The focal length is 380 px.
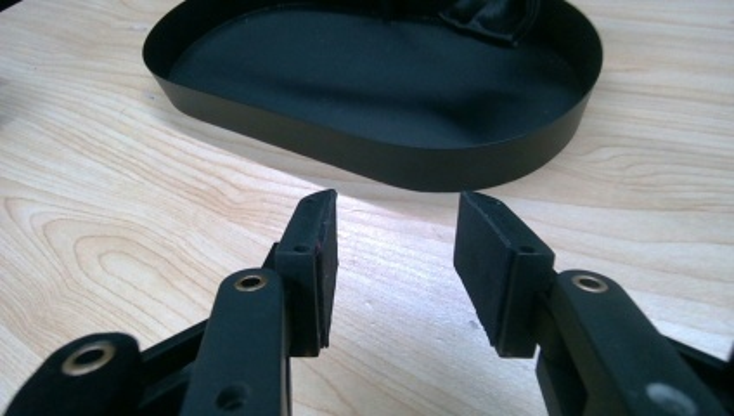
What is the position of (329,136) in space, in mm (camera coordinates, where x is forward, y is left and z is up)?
(181, 18, 34)

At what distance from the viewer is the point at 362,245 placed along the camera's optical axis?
0.171 metres

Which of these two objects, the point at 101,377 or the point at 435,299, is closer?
the point at 101,377

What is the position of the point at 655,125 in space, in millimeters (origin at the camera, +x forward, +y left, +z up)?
(188, -145, 41)

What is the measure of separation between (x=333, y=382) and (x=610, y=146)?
0.169m

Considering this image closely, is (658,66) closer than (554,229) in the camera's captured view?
No

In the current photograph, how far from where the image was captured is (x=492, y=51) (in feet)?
0.785

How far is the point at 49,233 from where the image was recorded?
205mm

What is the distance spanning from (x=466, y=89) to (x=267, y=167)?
0.406 feet

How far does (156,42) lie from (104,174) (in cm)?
11.0

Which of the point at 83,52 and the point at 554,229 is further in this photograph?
the point at 83,52

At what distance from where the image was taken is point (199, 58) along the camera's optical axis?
29.4 cm

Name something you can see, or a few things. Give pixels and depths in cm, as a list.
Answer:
- black oval tray (364, 160): 18.3 cm

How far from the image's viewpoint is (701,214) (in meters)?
0.156

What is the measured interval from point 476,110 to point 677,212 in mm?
103

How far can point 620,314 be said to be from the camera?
0.060 m

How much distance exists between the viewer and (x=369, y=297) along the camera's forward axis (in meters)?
0.156

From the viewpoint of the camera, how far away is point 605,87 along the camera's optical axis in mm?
209
